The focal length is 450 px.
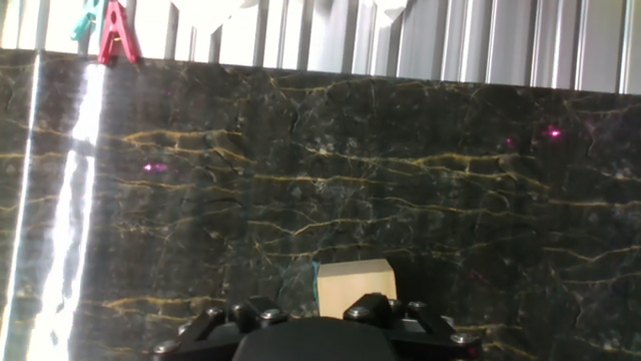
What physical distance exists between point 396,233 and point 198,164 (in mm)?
182

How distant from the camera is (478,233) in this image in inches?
15.28

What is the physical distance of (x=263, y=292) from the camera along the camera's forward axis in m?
0.393

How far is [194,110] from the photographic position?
1.307ft

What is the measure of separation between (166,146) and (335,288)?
0.193 meters

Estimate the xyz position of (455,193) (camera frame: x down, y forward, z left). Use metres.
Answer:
(0.014, 0.390, -0.113)

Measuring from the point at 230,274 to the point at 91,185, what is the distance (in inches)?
5.72

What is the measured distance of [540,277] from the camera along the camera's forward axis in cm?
38.6

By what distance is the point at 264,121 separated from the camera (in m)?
0.397

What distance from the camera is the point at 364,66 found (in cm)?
39.7

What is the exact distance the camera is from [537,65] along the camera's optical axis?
393 millimetres

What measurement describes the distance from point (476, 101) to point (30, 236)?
1.333ft

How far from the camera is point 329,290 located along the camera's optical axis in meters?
0.333

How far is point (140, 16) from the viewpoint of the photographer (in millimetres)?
403

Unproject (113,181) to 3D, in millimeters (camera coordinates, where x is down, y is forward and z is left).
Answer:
(4, 398, 184)

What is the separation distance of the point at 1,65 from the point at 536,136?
0.474 metres

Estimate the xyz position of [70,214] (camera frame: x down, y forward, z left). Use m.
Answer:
(0.033, 0.398, 0.222)

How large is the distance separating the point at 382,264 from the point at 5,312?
0.332m
